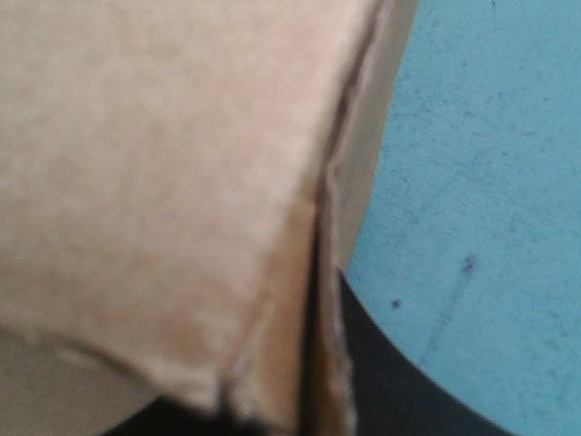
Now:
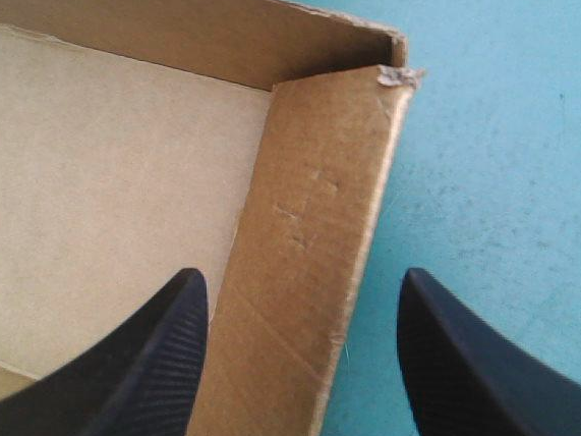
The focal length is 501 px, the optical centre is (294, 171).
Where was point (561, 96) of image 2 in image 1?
[492, 1]
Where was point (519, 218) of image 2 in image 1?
[450, 91]
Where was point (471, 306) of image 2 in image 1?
[401, 160]
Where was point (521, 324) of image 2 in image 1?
[445, 179]
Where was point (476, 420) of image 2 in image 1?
on the gripper
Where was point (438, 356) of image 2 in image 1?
on the gripper
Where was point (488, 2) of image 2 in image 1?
out of view
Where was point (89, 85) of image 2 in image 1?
out of view
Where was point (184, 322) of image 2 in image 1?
on the gripper
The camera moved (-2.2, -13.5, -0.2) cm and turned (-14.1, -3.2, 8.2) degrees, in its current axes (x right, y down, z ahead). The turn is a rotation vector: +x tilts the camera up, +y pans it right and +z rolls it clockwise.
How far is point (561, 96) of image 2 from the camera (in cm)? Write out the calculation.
Same point in image 1: (492, 1)
Lens distortion: small
Without the rotation = (492, 1) rotated by (14.1, 3.2, -8.2) degrees = (515, -194)
Parallax in y = -194 - 96 = -290 px
Pixels from centre = -194 - 171 = -365 px
Depth = (focal length * move down - pixels from centre * move ahead) / parallax = (501 * (-13.5) - (-365) * (-0.2)) / (-290) = (-6763.5 - 73) / (-290) = -6836.5 / (-290) = 23.6 cm
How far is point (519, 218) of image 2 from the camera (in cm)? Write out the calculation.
Same point in image 1: (450, 91)
Lens distortion: small
Without the rotation = (450, 91) rotated by (14.1, 3.2, -8.2) degrees = (472, -73)
Parallax in y = -73 - 218 = -291 px
Pixels from centre = -73 - 171 = -244 px
Depth = (focal length * move down - pixels from centre * move ahead) / parallax = (501 * (-13.5) - (-244) * (-0.2)) / (-291) = (-6763.5 - 48.8) / (-291) = -6812.3 / (-291) = 23.4 cm
